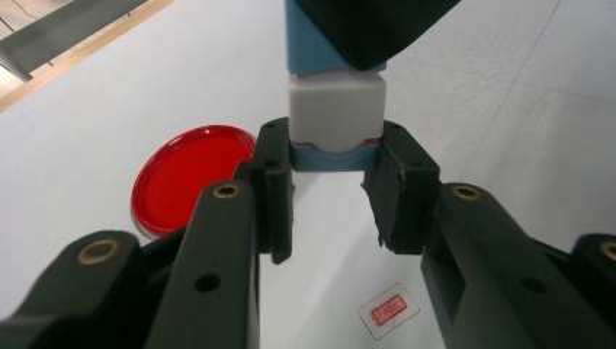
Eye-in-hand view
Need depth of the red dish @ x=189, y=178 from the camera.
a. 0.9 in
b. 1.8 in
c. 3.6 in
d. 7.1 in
d. 7.1 in
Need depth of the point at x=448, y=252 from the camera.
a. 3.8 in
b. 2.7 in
b. 2.7 in
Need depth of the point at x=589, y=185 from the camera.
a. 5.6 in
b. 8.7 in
a. 5.6 in
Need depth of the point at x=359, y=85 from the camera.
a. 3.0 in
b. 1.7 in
a. 3.0 in
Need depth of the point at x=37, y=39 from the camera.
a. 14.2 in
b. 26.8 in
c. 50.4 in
c. 50.4 in
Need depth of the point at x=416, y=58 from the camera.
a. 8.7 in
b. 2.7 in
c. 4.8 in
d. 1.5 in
a. 8.7 in
